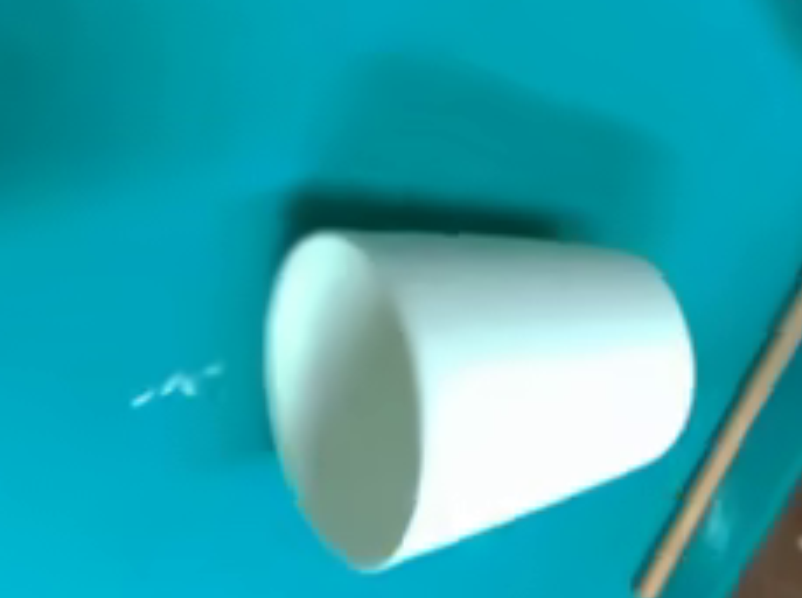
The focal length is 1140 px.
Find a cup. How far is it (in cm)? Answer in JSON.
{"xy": [481, 361], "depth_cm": 23.4}
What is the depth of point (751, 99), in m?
0.315
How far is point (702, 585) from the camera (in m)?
0.370
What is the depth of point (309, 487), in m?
0.273
